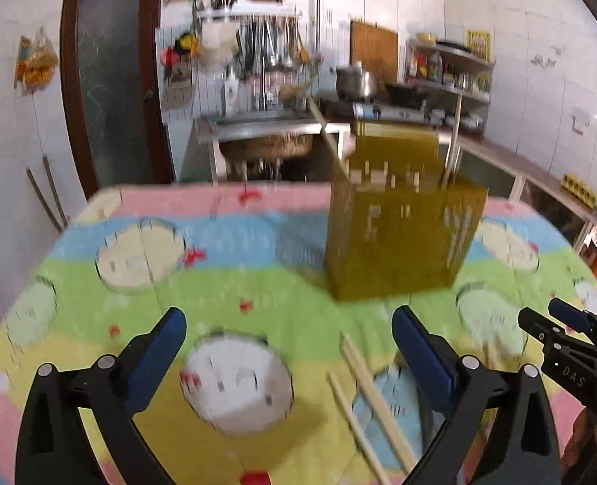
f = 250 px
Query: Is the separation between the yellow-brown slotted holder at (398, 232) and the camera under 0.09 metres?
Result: no
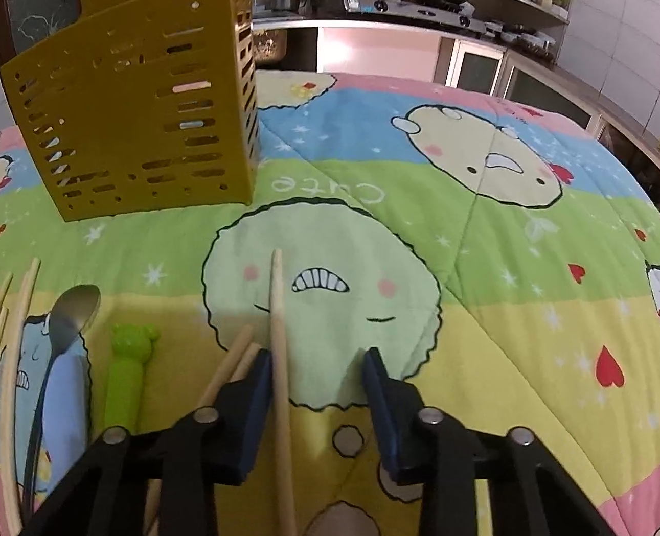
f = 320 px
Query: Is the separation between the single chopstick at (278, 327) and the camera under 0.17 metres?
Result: yes
